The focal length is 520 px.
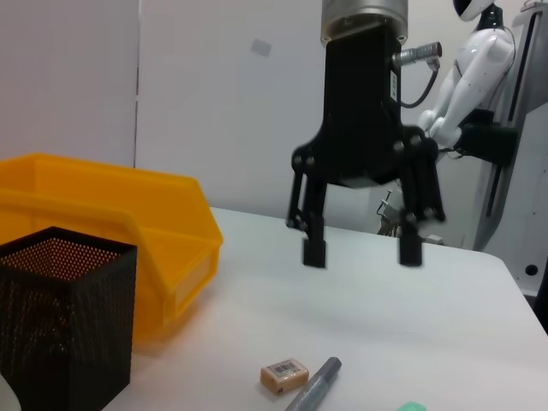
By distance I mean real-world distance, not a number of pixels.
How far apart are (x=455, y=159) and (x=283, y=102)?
5.223ft

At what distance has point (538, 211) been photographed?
1.91m

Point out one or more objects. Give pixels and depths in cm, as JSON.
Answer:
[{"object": "pen holder", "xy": [64, 316], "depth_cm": 30.4}, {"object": "eraser", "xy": [284, 374], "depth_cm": 40.0}, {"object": "glue", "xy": [312, 387], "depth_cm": 38.6}]

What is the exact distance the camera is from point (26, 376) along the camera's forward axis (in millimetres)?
325

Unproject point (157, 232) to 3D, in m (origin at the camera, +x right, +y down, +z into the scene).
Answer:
(-0.115, 0.026, 0.540)

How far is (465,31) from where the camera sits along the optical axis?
2247mm

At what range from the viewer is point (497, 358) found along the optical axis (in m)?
0.48

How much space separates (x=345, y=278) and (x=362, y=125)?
1.003 ft

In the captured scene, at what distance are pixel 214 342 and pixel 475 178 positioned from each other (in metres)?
1.96

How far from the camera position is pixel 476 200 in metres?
2.05

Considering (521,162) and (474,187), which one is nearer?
(521,162)

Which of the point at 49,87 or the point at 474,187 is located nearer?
the point at 49,87

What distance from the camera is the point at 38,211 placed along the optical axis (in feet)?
1.37

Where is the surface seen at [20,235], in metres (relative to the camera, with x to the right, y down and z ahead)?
(-0.202, 0.023, 0.431)

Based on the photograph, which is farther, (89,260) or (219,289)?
(219,289)

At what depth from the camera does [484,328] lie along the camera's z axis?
54.1cm

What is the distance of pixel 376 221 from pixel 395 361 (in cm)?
202.3

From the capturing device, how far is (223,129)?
0.85 meters
